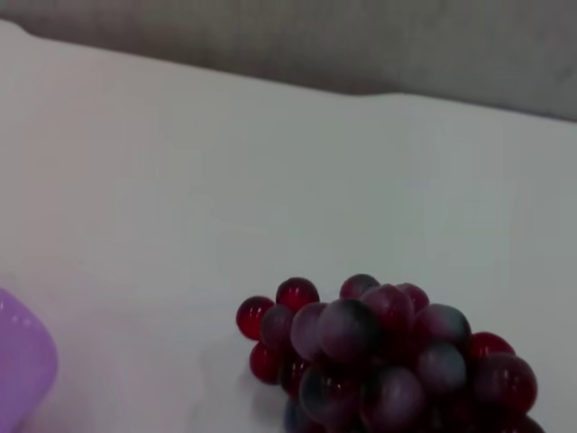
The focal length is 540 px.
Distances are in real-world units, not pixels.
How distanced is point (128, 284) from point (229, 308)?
5.4cm

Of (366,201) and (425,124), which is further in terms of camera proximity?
(425,124)

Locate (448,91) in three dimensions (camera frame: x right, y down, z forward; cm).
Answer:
(13.1, -10.7, 46.7)

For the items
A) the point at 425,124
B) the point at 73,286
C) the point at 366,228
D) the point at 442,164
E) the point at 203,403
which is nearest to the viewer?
the point at 203,403

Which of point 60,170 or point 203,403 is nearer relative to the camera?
point 203,403

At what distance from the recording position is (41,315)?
26.0 centimetres

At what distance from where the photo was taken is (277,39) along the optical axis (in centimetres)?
48.4

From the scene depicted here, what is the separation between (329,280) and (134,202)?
131 mm

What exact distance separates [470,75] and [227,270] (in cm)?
28.0

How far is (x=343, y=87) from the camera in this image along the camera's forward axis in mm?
495

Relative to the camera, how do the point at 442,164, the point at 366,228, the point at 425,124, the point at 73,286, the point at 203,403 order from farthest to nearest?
the point at 425,124
the point at 442,164
the point at 366,228
the point at 73,286
the point at 203,403

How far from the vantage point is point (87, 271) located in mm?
286

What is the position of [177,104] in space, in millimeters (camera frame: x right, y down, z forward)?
(-94, -91, 437)

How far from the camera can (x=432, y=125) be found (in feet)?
1.43

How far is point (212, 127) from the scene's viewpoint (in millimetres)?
412

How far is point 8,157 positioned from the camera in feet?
1.19

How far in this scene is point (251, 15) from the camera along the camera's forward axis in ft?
1.57

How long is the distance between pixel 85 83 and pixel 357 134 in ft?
0.75

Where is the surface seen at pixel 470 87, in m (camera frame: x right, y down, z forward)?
(0.146, -0.109, 0.458)

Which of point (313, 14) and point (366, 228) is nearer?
point (366, 228)

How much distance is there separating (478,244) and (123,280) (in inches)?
7.97

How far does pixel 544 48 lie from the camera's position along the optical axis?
1.372ft

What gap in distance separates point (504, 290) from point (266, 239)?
133 millimetres
